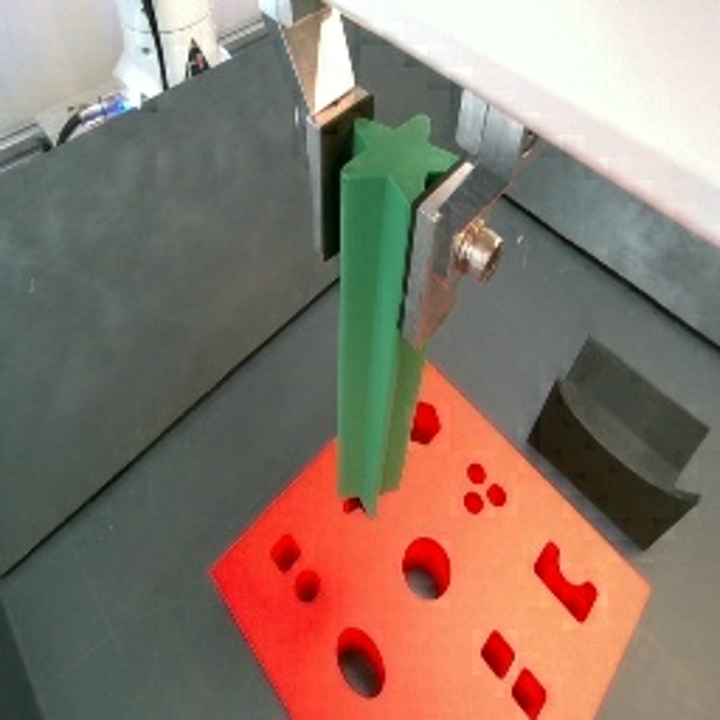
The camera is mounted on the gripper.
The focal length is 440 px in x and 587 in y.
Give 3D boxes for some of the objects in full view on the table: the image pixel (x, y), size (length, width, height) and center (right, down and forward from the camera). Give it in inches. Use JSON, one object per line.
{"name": "black curved block", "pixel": [620, 440], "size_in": [4.6, 4.2, 2.5], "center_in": [9.5, 1.9, 16.0]}

